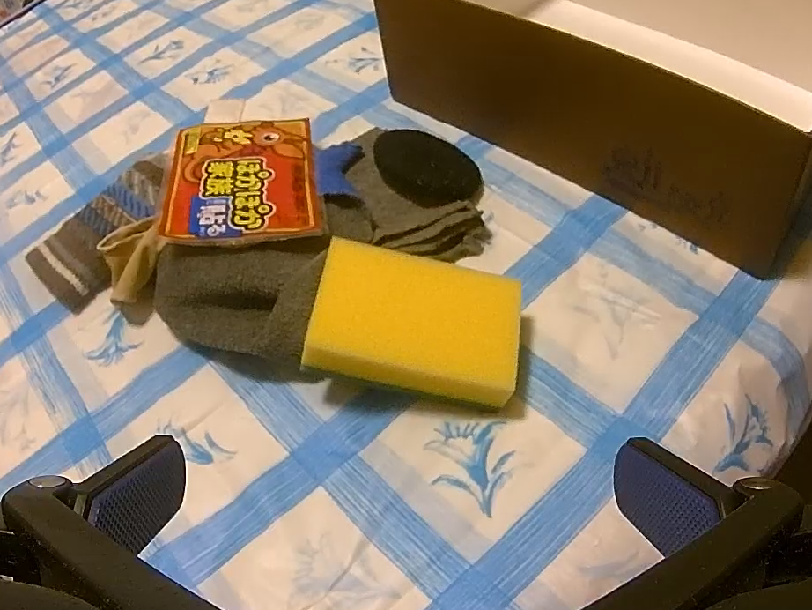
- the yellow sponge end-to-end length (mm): 109
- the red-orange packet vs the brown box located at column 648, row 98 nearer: brown box
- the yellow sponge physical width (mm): 72
